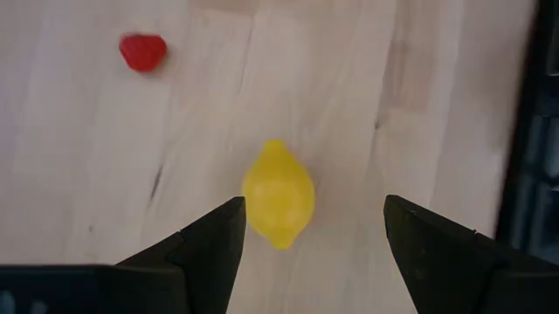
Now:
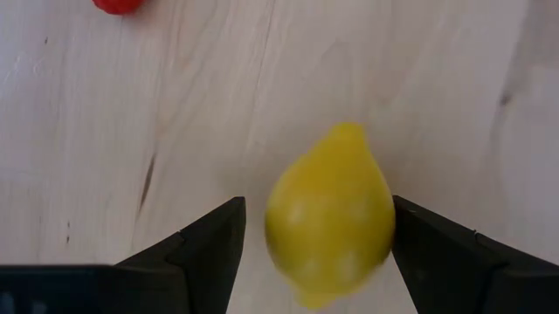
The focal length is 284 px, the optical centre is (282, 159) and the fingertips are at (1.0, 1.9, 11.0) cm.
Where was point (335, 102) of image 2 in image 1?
[282, 127]
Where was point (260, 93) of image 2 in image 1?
[235, 122]
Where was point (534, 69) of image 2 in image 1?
[391, 109]
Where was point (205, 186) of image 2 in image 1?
[200, 182]
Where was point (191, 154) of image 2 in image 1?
[189, 162]
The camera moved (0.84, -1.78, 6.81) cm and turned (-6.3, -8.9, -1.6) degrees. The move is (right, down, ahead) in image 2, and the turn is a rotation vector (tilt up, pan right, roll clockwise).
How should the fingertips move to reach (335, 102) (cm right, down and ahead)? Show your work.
Match in image 1: (282, 127)
Lens distortion: small
With the camera's turn undone = (282, 127) rotated by (6.3, 8.9, 1.6) degrees = (328, 95)
Disparity in x = 328 - 335 = -7 px, too small to triangulate
Depth ~ 11.6 cm
Right of the camera = (x - centre x) * depth / focal length = (335 - 282) * 11.6 / 284 = 2.2 cm
Down from the camera = (y - centre y) * depth / focal length = (102 - 159) * 11.6 / 284 = -2.3 cm
From the fingertips = (right, down, depth) - fingertips = (2.2, -2.3, 11.6) - (1.0, 1.9, 11.0) = (1.2, -4.2, 0.6) cm
Between the fingers? no
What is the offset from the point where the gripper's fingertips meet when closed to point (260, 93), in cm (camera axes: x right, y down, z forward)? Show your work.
Match in image 1: (235, 122)
Lens distortion: small
With the camera's turn undone = (235, 122) rotated by (6.3, 8.9, 1.6) degrees = (281, 90)
Disparity in x = 281 - 260 = 21 px
Pixels from centre = 281 - 282 = -1 px
Depth = (focal length * move right - pixels from centre * move ahead) / disparity = (284 * 0.84 - (-1) * 6.81) / 21 = (238.56 - (-6.81)) / 21 = 245.37 / 21 = 11.7 cm
Right of the camera = (x - centre x) * depth / focal length = (260 - 282) * 11.7 / 284 = -0.9 cm
Down from the camera = (y - centre y) * depth / focal length = (93 - 159) * 11.7 / 284 = -2.7 cm
From the fingertips = (right, down, depth) - fingertips = (-0.9, -2.7, 11.7) - (1.0, 1.9, 11.0) = (-1.9, -4.6, 0.7) cm
Between the fingers? no
